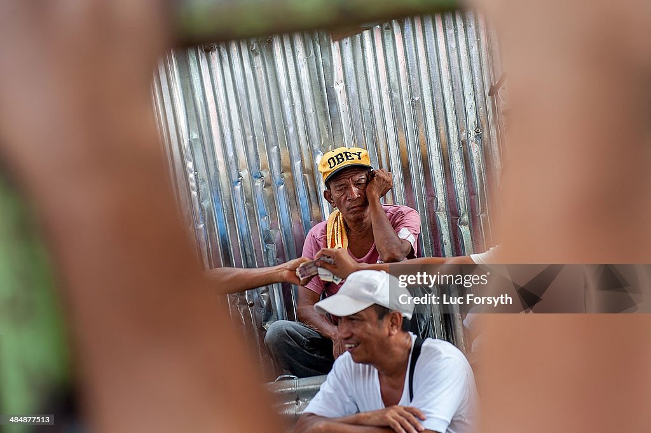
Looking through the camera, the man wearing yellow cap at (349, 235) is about 3.0 m away.
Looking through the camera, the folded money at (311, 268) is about 3.0 m away.
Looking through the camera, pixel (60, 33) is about 2.3 m away.
